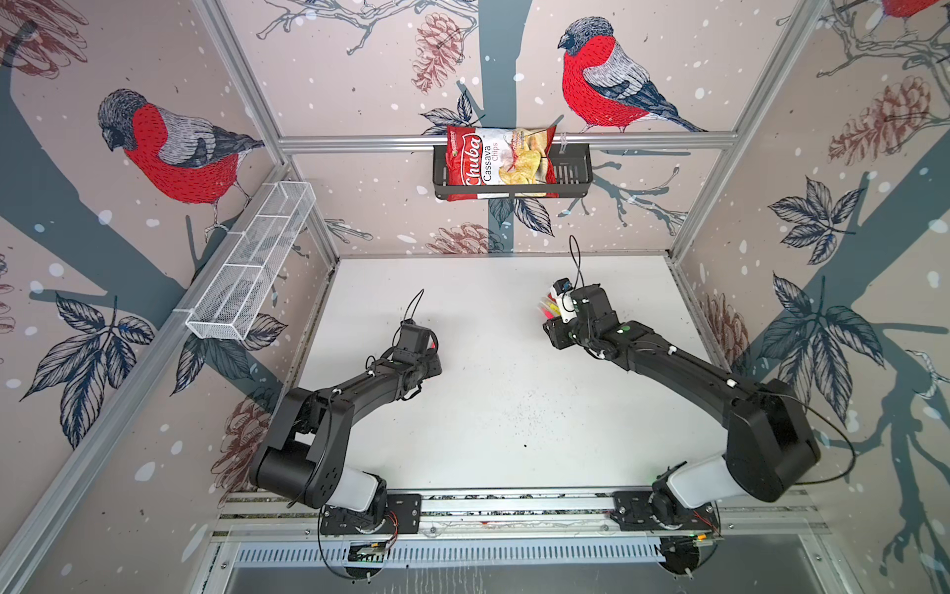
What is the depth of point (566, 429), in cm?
87.3
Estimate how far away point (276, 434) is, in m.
0.456
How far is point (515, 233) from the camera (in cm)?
121.1
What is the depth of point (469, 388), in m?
0.953
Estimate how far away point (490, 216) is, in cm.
117.2
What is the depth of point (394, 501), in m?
0.758
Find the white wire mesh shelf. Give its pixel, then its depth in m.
(277, 219), 0.892 m
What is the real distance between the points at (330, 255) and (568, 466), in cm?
97.9
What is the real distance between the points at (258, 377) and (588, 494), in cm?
82.3
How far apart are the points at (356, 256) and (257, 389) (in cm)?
53.9
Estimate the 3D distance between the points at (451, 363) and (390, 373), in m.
0.349
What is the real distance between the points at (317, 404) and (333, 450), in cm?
7.7
